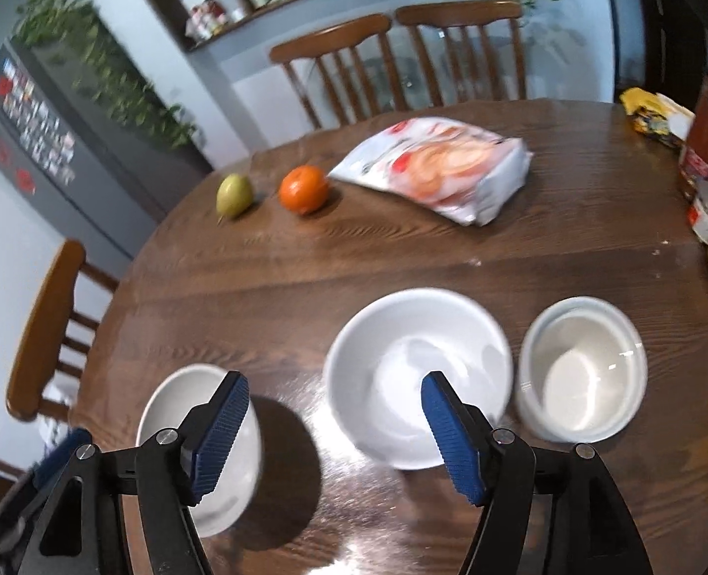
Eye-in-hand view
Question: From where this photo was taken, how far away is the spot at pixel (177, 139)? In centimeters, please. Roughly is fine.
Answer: I'd say 105 cm.

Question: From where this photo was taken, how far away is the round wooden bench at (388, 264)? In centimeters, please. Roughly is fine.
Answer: I'd say 28 cm.

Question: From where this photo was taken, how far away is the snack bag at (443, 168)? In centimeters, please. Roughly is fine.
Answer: I'd say 25 cm.

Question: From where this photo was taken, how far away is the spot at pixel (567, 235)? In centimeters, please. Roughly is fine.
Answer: I'd say 23 cm.

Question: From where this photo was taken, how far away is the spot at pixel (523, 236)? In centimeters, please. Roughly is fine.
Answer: I'd say 25 cm.

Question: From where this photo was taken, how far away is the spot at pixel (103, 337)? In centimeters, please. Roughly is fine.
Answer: I'd say 40 cm.

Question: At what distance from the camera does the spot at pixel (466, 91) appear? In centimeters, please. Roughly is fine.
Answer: Roughly 86 cm from the viewpoint.

